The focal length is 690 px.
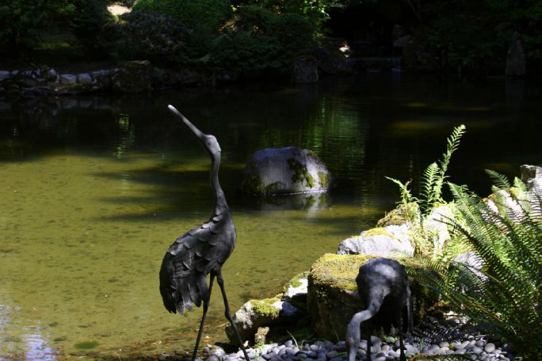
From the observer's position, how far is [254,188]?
30.3 ft

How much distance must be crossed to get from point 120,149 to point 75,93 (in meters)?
8.52

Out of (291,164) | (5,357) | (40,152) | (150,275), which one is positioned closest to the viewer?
(5,357)

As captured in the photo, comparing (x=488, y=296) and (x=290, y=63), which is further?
(x=290, y=63)

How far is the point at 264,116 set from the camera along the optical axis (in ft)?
52.0

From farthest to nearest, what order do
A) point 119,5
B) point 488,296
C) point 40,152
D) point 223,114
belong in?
point 119,5
point 223,114
point 40,152
point 488,296

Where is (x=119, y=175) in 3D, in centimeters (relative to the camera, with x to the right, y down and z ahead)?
(-222, -7, 1014)

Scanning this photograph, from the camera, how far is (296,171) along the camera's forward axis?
31.0 ft

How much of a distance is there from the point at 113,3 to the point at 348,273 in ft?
79.3

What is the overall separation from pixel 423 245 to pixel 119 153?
7.51m

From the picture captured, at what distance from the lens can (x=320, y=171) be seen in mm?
9508

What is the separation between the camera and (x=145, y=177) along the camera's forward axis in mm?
10055

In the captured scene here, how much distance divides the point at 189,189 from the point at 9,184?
251 centimetres

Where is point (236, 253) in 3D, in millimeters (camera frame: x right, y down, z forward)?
(-350, 733, 6938)

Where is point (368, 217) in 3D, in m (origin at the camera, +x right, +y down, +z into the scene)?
(1.15, 0.44, 8.12)

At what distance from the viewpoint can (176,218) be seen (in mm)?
8062

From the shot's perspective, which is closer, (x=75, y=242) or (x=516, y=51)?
(x=75, y=242)

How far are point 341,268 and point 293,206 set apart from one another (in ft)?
14.0

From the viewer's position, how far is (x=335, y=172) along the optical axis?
409 inches

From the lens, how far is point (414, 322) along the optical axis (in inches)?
174

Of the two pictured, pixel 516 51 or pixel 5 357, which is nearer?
pixel 5 357

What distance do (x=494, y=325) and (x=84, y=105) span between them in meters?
15.5

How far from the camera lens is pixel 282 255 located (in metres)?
6.92
